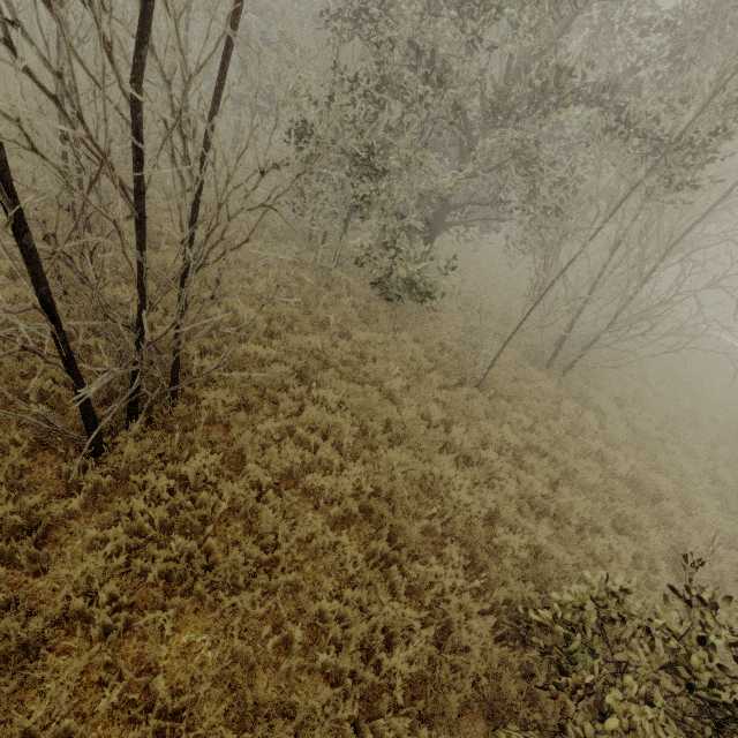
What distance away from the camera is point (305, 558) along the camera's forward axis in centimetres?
485

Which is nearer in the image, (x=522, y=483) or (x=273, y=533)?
(x=273, y=533)

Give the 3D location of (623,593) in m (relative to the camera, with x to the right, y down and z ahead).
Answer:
(2.78, 2.45, 4.03)

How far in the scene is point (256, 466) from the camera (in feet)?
16.9

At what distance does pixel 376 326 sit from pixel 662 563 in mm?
7704

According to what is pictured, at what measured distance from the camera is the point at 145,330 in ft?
12.6

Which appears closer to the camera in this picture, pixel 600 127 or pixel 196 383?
pixel 196 383

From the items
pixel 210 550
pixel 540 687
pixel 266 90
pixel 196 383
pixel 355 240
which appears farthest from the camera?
pixel 266 90

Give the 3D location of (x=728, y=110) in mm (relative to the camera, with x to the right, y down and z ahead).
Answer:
(5708, -4113, 5863)

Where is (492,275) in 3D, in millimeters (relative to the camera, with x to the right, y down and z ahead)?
(6556, -4970, 19516)

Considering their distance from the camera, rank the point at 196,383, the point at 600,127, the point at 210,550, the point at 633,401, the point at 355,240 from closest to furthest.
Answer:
the point at 210,550
the point at 196,383
the point at 600,127
the point at 355,240
the point at 633,401

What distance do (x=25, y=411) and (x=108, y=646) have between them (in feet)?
10.2

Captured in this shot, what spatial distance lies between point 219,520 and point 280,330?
4.58 m

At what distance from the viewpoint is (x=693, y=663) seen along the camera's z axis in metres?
3.07

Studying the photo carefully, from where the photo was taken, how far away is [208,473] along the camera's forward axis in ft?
15.8

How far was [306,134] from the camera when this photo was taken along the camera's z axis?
7.49 m

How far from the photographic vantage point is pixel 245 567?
407 centimetres

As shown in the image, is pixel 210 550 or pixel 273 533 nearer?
pixel 210 550

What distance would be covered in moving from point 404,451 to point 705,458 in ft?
32.8

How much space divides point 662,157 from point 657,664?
25.0 feet

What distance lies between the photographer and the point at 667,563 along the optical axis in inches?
270

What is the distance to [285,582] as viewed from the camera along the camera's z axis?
447 cm

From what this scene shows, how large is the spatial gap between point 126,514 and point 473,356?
876 cm
